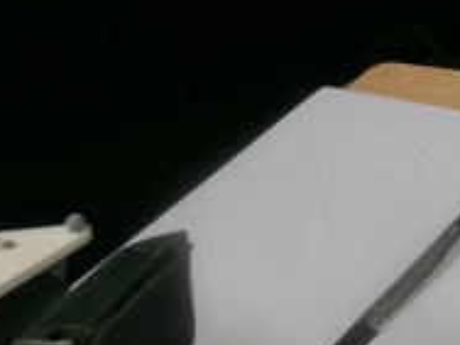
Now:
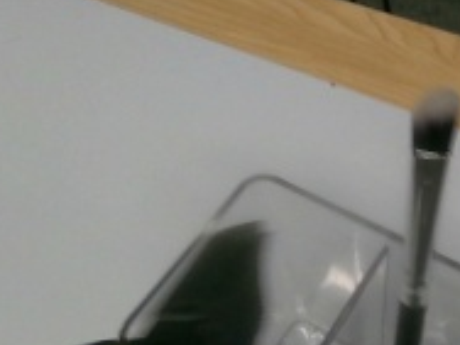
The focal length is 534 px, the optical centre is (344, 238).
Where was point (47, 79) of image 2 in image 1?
out of view
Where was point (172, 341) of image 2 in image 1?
on the gripper
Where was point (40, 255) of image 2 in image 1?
out of view
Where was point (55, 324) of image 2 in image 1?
out of view
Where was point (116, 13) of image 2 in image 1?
out of view
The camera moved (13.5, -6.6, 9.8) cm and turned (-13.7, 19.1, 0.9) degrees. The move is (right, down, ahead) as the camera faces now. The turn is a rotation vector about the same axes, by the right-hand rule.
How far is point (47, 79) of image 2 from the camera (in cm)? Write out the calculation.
Same point in image 1: out of view, so can't triangulate
Estimated depth ~ 32.4 cm
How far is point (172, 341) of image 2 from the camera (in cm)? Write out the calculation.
Same point in image 1: it moves with the camera, so can't triangulate
Estimated depth ~ 6.9 cm
